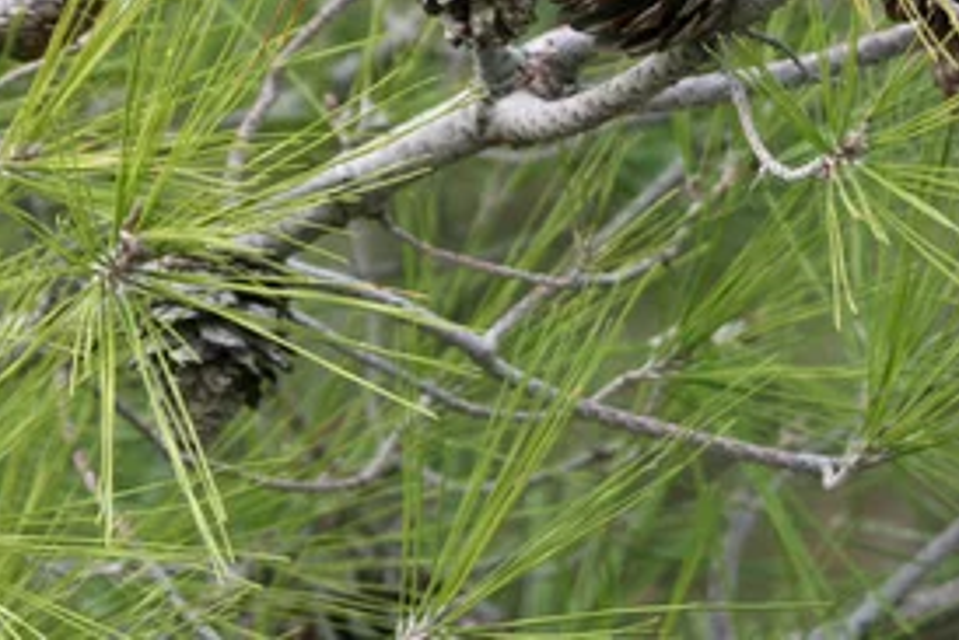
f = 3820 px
- Would you mind estimating how wide the twig seen at <586, 403> is, in centimeters? Digits only.
= 0.6
- please estimate depth for the twig seen at <586, 403>
Answer in centimeters. Digits only.
= 116.9
- What's the overall length of the twig seen at <586, 403>, in centimeters? Digits only.
= 16.8
